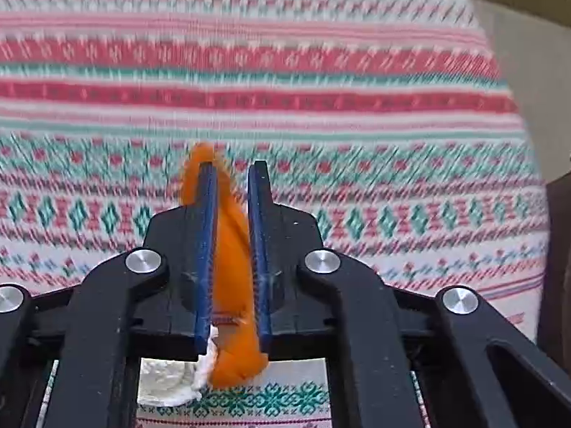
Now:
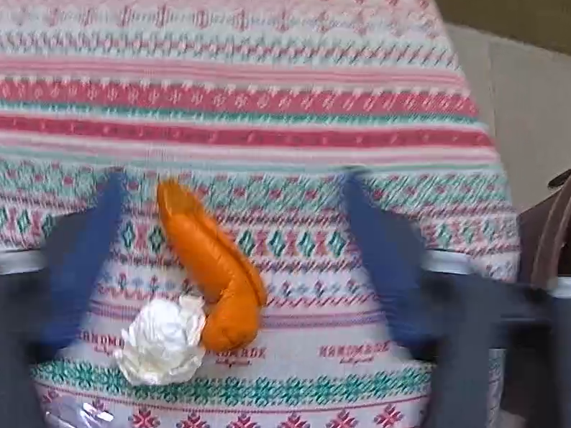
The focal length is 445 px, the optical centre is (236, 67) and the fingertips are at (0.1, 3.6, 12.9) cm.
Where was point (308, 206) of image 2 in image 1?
[321, 180]
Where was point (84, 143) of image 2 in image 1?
[59, 109]
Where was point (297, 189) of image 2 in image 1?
[308, 160]
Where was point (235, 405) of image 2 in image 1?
[241, 416]
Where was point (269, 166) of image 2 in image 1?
[276, 134]
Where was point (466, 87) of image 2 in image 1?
[489, 49]
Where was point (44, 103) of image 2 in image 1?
[13, 64]
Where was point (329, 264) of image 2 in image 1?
[348, 248]
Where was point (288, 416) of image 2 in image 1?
[302, 426]
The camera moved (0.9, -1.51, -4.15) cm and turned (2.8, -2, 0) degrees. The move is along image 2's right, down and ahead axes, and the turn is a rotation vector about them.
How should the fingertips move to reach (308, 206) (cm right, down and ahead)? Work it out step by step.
In image 1: (321, 180)
Lens distortion: small
With the camera's turn undone = (321, 180) rotated by (-2.8, 2, 0) degrees = (339, 204)
Shift in x = 339 − 308 = 31 px
Pixels from centre = 339 − 236 = 103 px
Depth = (focal length × move right − pixels from centre × move ahead) / shift = (445 × 0.9 − 103 × (-4.15)) / 31 = (400.5 − (-427.45)) / 31 = 827.95 / 31 = 26.7 cm
Right of the camera ≈ 4.5 cm
Down from the camera ≈ 8.7 cm
From the fingertips = (right, down, depth) − fingertips = (4.5, 8.7, 26.7) − (0.1, 3.6, 12.9) = (4.4, 5.1, 13.8) cm
Would closing now pinch that exact spot? no
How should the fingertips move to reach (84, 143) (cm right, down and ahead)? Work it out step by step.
In image 1: (59, 109)
Lens distortion: too large to triangulate
Depth ≈ 28.0 cm
Right of the camera ≈ -10.1 cm
Down from the camera ≈ 5.0 cm
From the fingertips = (right, down, depth) − fingertips = (-10.1, 5.0, 28.0) − (0.1, 3.6, 12.9) = (-10.2, 1.4, 15.1) cm
Would closing now pinch that exact spot? no
